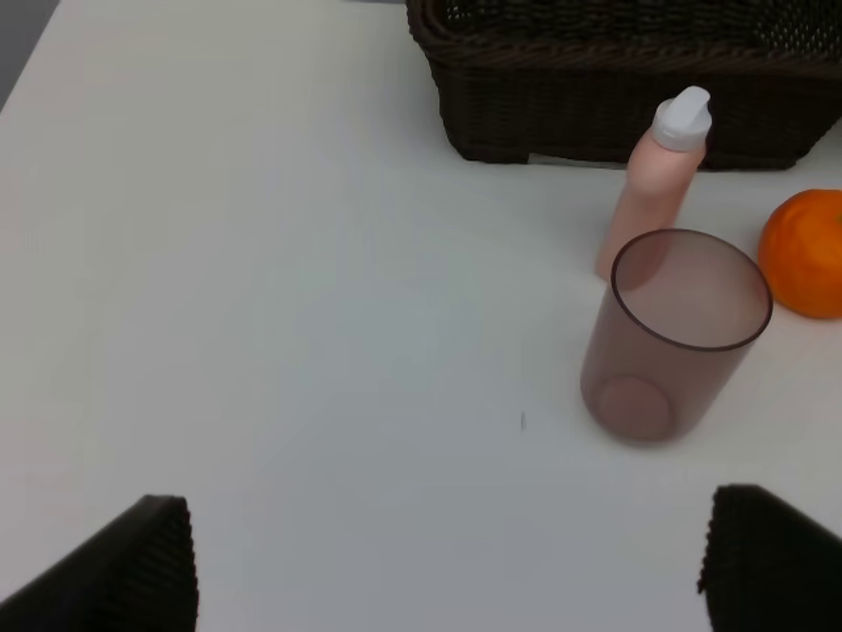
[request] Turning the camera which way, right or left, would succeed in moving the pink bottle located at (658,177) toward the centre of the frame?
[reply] Right
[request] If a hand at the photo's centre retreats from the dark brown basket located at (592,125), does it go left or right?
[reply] Left
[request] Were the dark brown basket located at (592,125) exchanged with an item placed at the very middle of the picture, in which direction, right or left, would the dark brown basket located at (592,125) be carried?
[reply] Left
